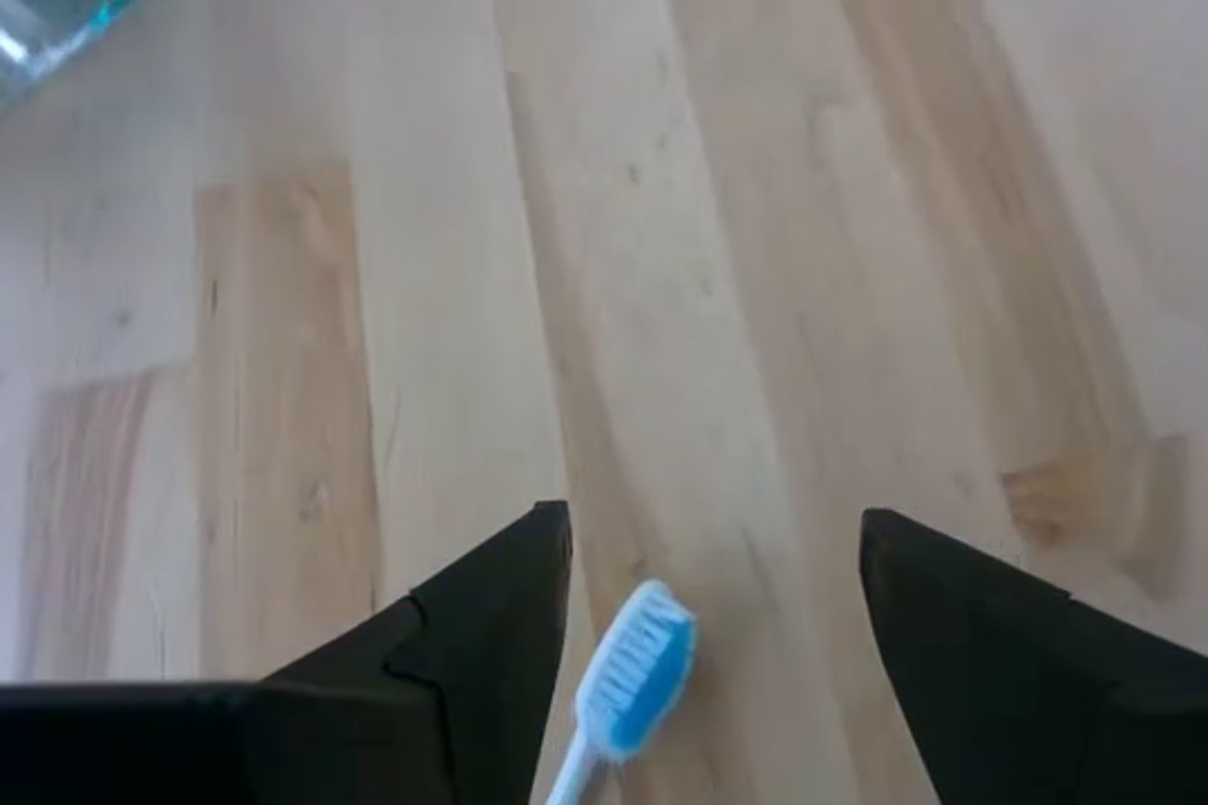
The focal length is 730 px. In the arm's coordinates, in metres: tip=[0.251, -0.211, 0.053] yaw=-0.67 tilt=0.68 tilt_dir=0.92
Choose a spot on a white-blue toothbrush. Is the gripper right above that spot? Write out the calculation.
White-blue toothbrush: at (627, 671)
Spot straight below the gripper: (703, 572)
Error right in the picture ≈ -0.015 m
Error up in the picture ≈ -0.020 m
Picture right, in the arm's axes = (cos(yaw), sin(yaw)) = (cos(-0.67), sin(-0.67)) = (0.784, -0.621)
Picture up, in the arm's axes = (-sin(yaw), cos(yaw)) = (0.621, 0.784)
Move = error right × picture right + error up × picture up = -0.015 × (0.784, -0.621) + (-0.020) × (0.621, 0.784) = (-0.024, -0.006) m
Goal = tip + move = (0.251, -0.211) + (-0.024, -0.006) = (0.227, -0.217) m
Length of the move = √((-0.024)² + (-0.006)²) = 0.025 m
Lined up (within 0.02 m)? 0.025 ≥ 0.02, so no
